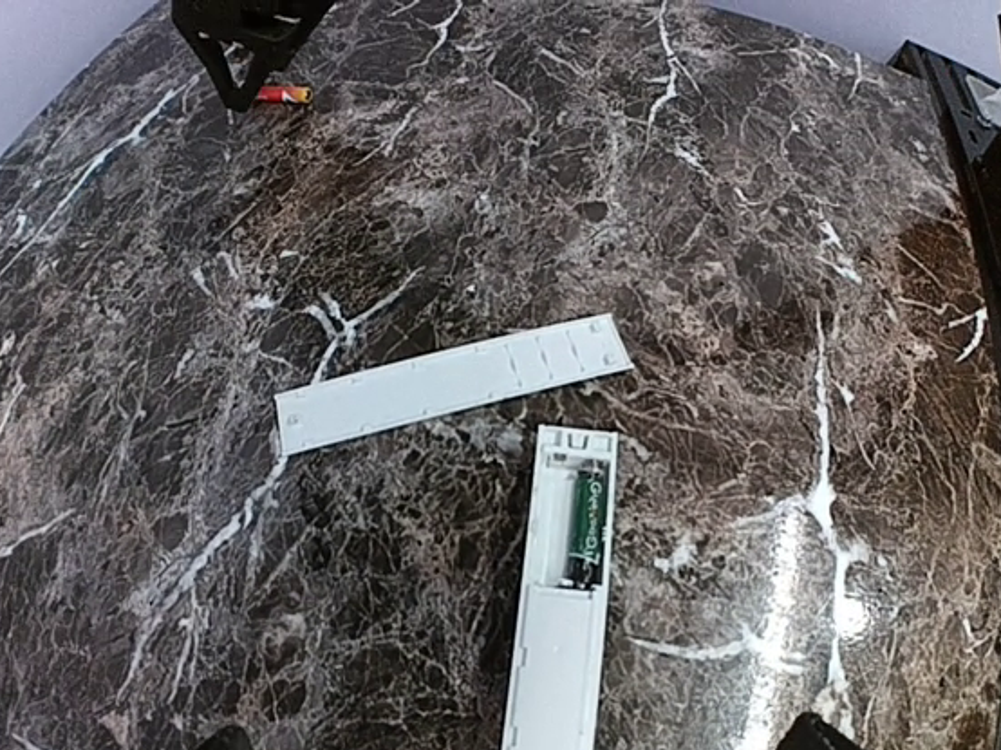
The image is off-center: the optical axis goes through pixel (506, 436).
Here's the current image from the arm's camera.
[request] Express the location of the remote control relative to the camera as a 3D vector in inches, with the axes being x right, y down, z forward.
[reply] (0.7, 3.1, 7.3)
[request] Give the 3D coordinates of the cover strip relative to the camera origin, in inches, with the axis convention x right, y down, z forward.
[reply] (-0.8, -0.8, 10.0)
